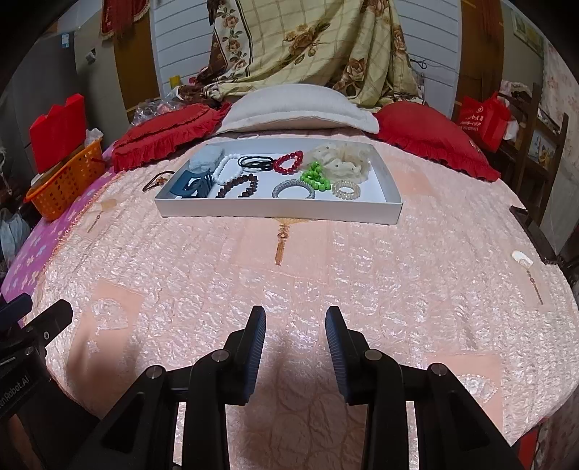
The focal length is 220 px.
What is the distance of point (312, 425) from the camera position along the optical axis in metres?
0.128

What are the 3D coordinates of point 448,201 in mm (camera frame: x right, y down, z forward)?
(269, -95, 305)

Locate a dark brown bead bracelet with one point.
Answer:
[241, 186]

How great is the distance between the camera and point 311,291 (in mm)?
206

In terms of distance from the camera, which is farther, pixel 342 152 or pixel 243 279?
pixel 342 152

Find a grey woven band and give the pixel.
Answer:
(293, 189)

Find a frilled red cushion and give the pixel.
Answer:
(163,137)

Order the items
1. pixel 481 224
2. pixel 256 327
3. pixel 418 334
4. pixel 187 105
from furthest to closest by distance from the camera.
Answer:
pixel 187 105 → pixel 481 224 → pixel 418 334 → pixel 256 327

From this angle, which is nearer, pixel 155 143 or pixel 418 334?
pixel 418 334

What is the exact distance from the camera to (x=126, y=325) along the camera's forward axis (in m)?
0.178

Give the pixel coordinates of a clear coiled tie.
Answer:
(346,189)

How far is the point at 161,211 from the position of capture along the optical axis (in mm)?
286

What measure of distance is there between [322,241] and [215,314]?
13.8 centimetres

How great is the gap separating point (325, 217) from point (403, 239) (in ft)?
0.331

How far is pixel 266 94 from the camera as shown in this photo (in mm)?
473

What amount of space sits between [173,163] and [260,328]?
0.478 metres

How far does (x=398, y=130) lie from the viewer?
0.450 meters

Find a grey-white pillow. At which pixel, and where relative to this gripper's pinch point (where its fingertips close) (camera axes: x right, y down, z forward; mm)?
[297, 108], offset (12, -387, 315)

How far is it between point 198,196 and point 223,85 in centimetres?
83.2

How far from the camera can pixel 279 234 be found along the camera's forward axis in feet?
0.847

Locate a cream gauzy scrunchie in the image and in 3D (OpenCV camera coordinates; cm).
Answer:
[340, 159], at (8.0, -15.9, 33.4)

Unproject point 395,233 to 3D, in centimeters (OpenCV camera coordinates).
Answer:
(12.8, -2.8, 25.5)

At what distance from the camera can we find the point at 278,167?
350 mm
